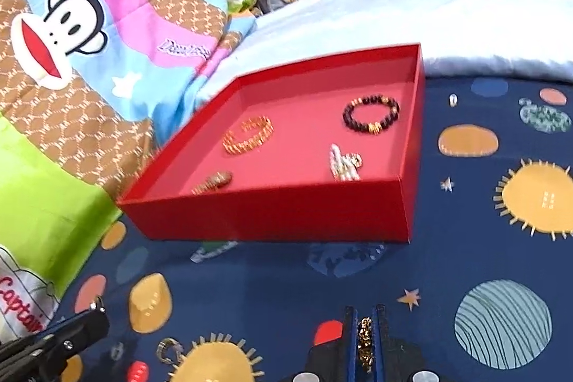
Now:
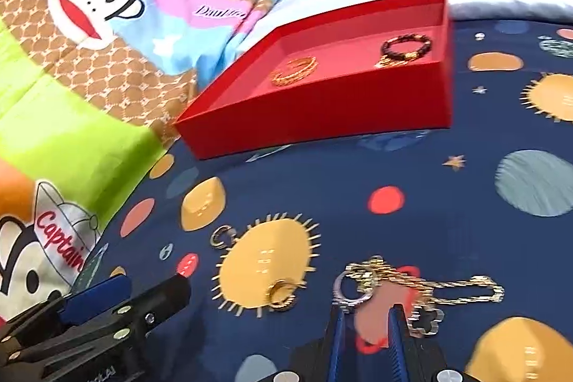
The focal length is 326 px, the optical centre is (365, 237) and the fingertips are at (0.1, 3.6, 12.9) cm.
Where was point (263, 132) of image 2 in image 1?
[207, 228]
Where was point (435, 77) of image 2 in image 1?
[393, 194]
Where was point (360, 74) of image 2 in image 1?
[311, 186]
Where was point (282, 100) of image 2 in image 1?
[225, 200]
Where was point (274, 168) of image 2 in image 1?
[218, 274]
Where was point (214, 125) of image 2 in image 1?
[157, 212]
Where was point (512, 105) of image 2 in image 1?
[484, 211]
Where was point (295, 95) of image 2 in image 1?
[239, 197]
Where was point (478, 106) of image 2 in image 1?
[445, 211]
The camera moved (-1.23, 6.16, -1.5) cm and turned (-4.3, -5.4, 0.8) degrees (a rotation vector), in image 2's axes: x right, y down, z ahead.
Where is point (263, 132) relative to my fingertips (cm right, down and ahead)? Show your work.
Same point in image 1: (207, 228)
Lens distortion: too large to triangulate
Depth ≈ 24.1 cm
Right of the camera ≈ -8.1 cm
Down from the camera ≈ -8.4 cm
From the fingertips = (right, down, depth) - fingertips = (-8.1, -8.4, 24.1) - (0.1, 3.6, 12.9) = (-8.2, -12.0, 11.2) cm
Between the fingers? no
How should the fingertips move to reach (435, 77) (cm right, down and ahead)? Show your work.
Same point in image 1: (393, 194)
Lens distortion: too large to triangulate
Depth ≈ 17.4 cm
Right of the camera ≈ 4.2 cm
Down from the camera ≈ -9.6 cm
From the fingertips = (right, down, depth) - fingertips = (4.2, -9.6, 17.4) - (0.1, 3.6, 12.9) = (4.1, -13.2, 4.5) cm
Between the fingers? no
